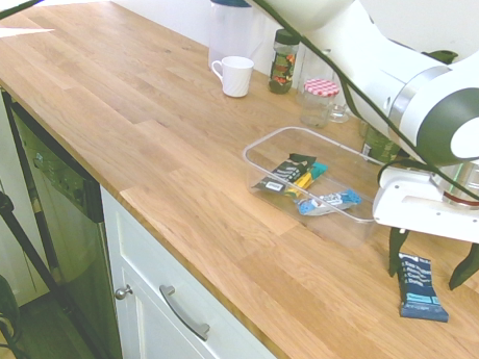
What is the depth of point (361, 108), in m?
0.474
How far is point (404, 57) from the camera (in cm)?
43.6
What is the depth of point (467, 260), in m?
0.560
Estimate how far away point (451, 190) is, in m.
0.480
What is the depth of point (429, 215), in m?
0.525
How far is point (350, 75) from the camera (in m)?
0.460
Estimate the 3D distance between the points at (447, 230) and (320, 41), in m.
0.301
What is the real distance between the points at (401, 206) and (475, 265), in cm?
14.0
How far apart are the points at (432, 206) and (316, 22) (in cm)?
32.8
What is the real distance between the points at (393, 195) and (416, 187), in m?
0.029
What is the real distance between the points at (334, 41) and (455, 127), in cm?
14.5
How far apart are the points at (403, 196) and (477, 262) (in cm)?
14.6
